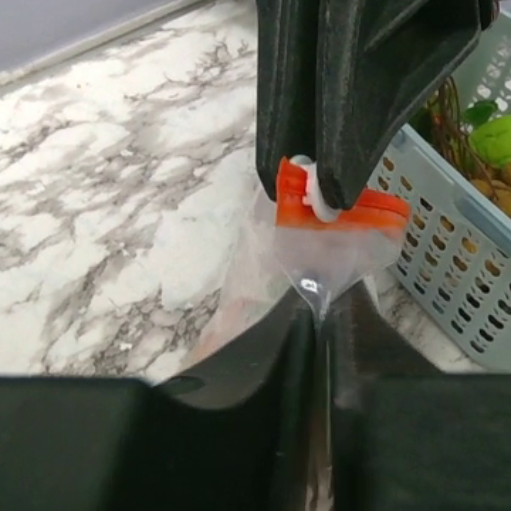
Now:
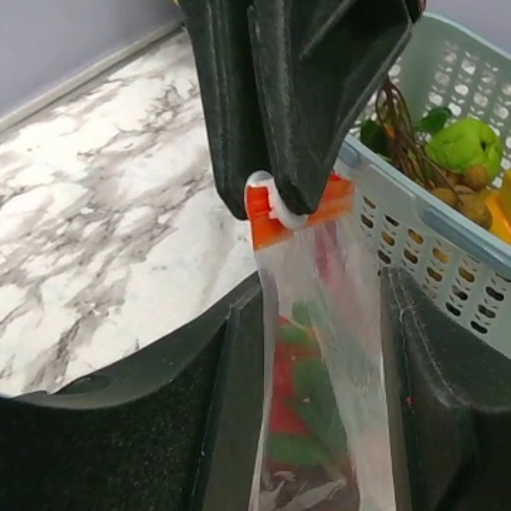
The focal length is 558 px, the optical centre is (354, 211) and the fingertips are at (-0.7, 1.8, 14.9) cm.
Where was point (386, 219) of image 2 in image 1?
[421, 202]
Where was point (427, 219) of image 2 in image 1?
[462, 207]
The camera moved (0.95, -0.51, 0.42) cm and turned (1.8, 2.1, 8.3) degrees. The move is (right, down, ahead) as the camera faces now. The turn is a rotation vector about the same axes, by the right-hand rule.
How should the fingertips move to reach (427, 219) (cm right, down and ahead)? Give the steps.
In image 1: (462, 207)
Lens distortion: small
Corrected for the turn = (462, 207) rotated by (-1.8, -2.1, -8.3) degrees = (441, 210)
Disparity in x = 441 - 427 = 14 px
Pixels from centre = 441 - 354 = 87 px
Depth = (focal length · move right - pixels from centre · move ahead) / disparity = (558 · 0.95 - 87 · 0.42) / 14 = (530.1 - 36.54) / 14 = 493.56 / 14 = 35.3 cm
Right of the camera = (x - centre x) · depth / focal length = (427 - 354) · 35.3 / 558 = 4.6 cm
Down from the camera = (y - centre y) · depth / focal length = (219 - 211) · 35.3 / 558 = 0.5 cm
Offset = (right, down, depth) - fingertips = (4.6, 0.5, 35.3) - (-0.7, 1.8, 14.9) = (5.3, -1.3, 20.4) cm
Is that point where the fingertips would close? no
